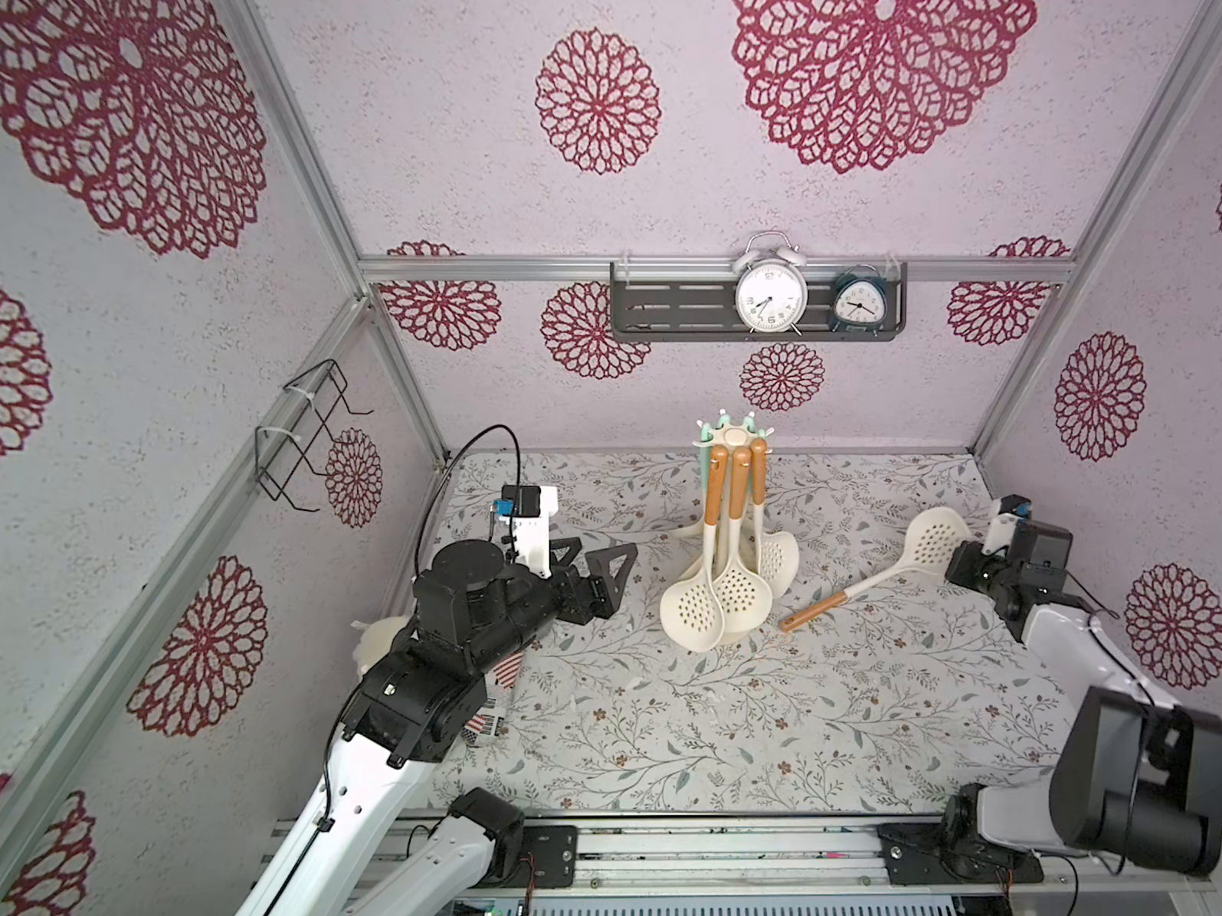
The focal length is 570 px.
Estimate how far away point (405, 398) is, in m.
1.125
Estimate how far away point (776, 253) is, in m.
0.882
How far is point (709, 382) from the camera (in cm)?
115.5
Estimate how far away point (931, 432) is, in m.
1.260
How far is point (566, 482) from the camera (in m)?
1.188
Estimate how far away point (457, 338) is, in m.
1.067
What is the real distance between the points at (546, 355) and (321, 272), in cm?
37.2
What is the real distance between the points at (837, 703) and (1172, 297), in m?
0.749
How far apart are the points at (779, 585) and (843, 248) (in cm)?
56.7
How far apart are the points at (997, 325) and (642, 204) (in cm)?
68.1
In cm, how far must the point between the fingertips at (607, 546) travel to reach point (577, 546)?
4.3
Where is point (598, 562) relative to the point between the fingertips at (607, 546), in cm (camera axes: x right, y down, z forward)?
0.4, 0.9, -9.8
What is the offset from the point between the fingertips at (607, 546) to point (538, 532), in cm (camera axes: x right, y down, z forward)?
-5.5, -2.0, -9.3
